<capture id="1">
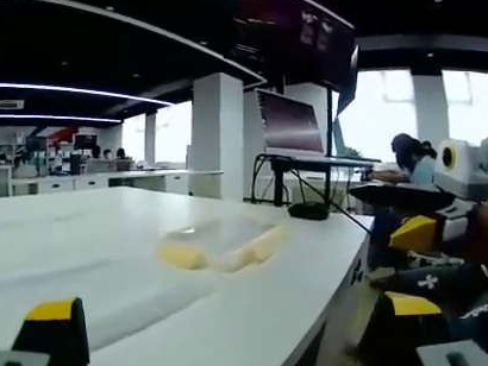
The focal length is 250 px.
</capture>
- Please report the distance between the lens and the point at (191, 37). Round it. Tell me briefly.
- Estimated at 3.1 m.
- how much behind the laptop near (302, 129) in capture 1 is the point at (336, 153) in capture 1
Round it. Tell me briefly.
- Just about 0.6 m.
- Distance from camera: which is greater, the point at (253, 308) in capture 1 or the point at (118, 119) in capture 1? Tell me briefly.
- The point at (118, 119) in capture 1 is the more distant one.
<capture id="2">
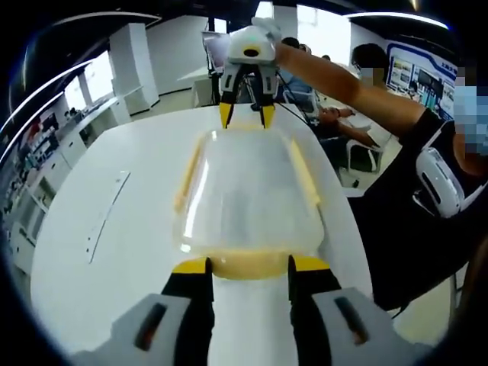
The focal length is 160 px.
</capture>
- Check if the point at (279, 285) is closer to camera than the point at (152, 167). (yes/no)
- yes
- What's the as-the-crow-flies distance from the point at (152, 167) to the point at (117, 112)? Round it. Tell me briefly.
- roughly 2.7 m
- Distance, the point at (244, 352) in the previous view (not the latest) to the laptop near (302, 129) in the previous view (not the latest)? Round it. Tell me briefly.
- I get 0.9 m.
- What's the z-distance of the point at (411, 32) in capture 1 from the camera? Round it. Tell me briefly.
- The camera is 2.6 m from the point at (411, 32) in capture 1.
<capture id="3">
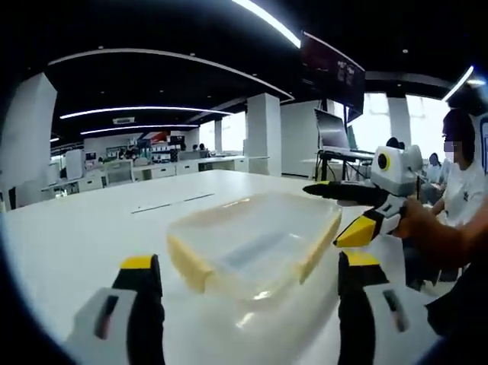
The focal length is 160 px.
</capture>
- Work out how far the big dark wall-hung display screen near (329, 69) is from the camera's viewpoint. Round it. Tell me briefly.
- Close to 0.7 m.
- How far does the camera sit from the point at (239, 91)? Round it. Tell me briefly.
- 4.1 m or so.
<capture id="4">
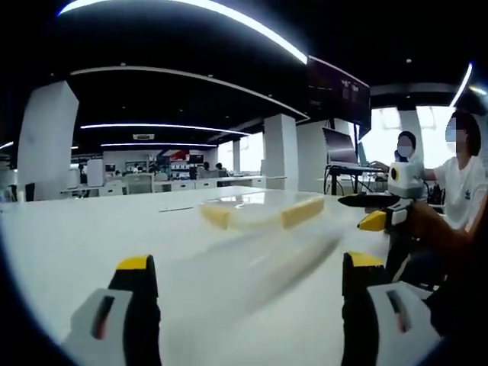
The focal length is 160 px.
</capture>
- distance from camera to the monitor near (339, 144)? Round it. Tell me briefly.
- About 0.9 m.
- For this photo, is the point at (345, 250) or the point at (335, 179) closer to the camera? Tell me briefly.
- The point at (345, 250).
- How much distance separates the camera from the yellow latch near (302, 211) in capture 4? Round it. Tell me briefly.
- About 0.2 m.
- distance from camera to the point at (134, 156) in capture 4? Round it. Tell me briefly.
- The camera is 5.2 m from the point at (134, 156) in capture 4.
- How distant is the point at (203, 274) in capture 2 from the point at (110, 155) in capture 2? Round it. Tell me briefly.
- The distance is about 0.7 m.
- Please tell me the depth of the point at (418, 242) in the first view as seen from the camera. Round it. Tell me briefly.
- Around 0.2 m.
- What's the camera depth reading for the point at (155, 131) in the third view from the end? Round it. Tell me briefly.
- Depth: 0.6 m.
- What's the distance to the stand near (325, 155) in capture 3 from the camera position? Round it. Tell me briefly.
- Roughly 0.8 m from the viewpoint.
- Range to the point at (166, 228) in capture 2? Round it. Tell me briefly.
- The depth is 0.3 m.
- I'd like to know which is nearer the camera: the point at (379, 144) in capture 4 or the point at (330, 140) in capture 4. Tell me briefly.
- The point at (330, 140) in capture 4 is nearer.
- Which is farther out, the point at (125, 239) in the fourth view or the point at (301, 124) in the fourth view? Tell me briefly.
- It's the point at (301, 124) in the fourth view.
